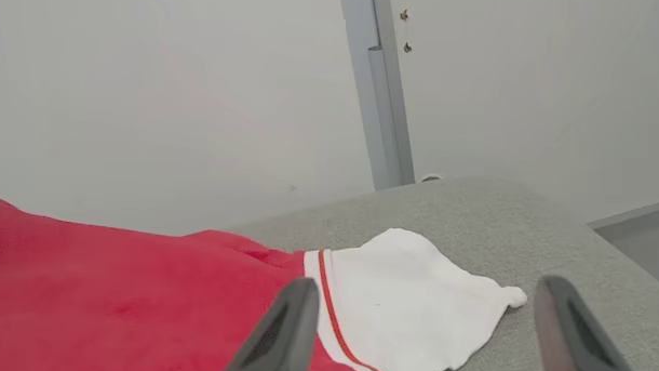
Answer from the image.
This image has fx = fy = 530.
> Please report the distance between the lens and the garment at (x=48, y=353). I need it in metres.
0.317 metres
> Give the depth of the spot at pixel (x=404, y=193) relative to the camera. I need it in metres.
0.495 metres
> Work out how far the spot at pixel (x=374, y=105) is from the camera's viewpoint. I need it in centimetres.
68.4 centimetres
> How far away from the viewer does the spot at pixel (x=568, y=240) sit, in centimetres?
37.1 centimetres
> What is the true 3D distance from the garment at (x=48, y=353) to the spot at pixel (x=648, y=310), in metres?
0.344 metres
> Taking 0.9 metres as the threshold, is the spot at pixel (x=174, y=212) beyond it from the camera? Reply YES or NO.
NO
